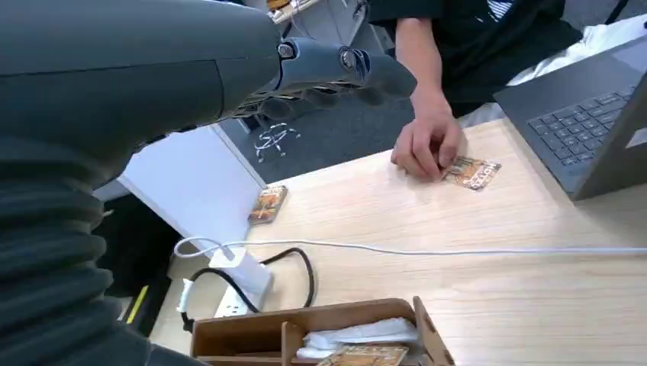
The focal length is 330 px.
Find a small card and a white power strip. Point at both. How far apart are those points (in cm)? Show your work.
Small card: pixel (474, 173), depth: about 41.9 cm
White power strip: pixel (232, 306), depth: about 41.9 cm
Gap in the image plane: about 35.5 cm
Depth gap = 41.9 - 41.9 = 0.0 cm
Distance = sqrt(gap in the image plane^2 + depth gap^2) = sqrt(35.5^2 + 0.0^2) = 35.5 cm
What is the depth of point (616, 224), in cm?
29.5
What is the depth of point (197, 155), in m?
0.499
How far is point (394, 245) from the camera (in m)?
0.397
